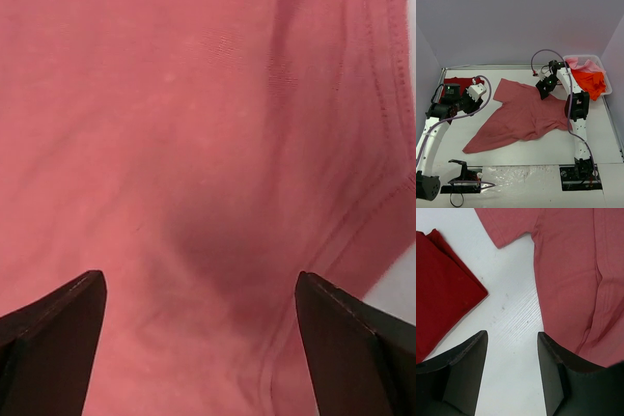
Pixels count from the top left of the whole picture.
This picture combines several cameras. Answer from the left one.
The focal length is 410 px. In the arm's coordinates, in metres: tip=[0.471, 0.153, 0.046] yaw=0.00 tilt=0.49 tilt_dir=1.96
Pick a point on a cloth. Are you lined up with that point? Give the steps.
Cloth: pixel (161, 129)
Going straight down, the gripper lands at: (216, 235)
Gap right in the picture: about -0.023 m
Gap up in the picture: about 0.046 m
Picture right, in the arm's axes = (cos(yaw), sin(yaw)) = (cos(0.00), sin(0.00)) = (1.000, 0.000)
Picture up, in the arm's axes = (-sin(yaw), cos(yaw)) = (0.000, 1.000)
Move = gap right * picture right + gap up * picture up = -0.023 * (1.000, 0.000) + 0.046 * (0.000, 1.000) = (-0.023, 0.046) m
Target = tip + move = (0.471, 0.153) + (-0.023, 0.046) = (0.448, 0.199) m
Length of the move = sqrt((-0.023)^2 + 0.046^2) = 0.051 m
Lined up (within 0.02 m)? 0.051 >= 0.02, so no
